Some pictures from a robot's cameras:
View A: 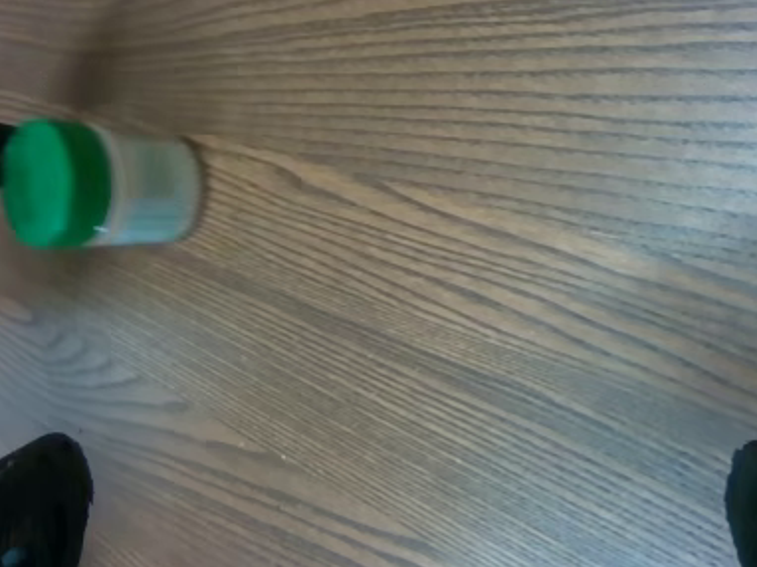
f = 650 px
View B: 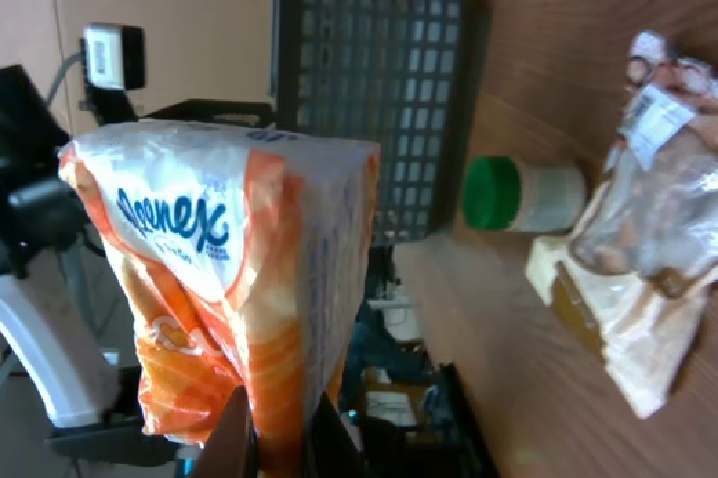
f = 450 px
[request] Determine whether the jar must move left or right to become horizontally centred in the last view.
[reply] left
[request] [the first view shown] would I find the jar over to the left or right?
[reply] left
